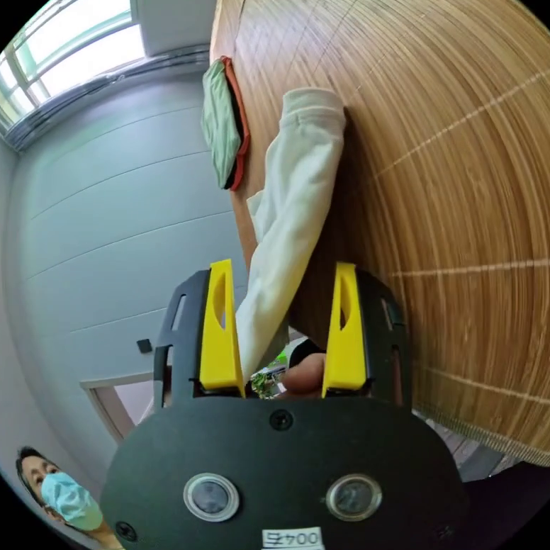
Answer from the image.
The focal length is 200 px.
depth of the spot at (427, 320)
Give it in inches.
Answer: Around 3.8 in.
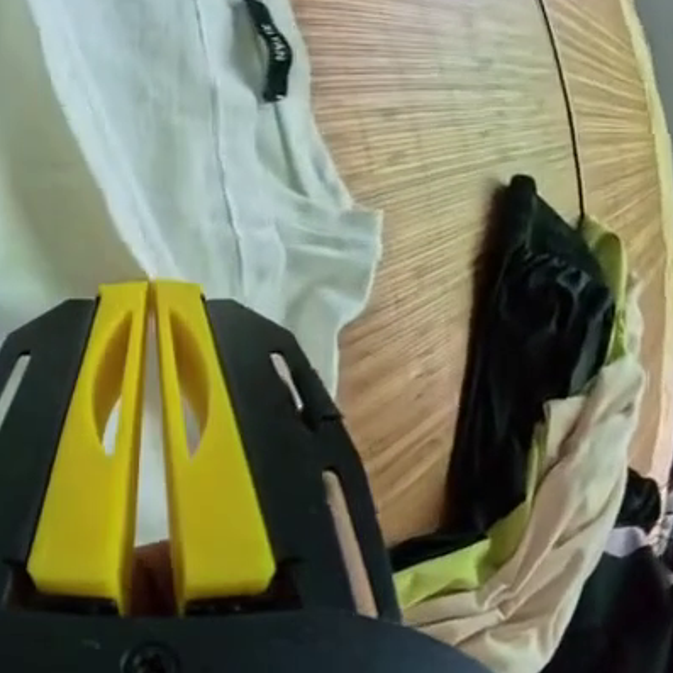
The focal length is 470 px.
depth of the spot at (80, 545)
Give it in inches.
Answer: Around 2.2 in.
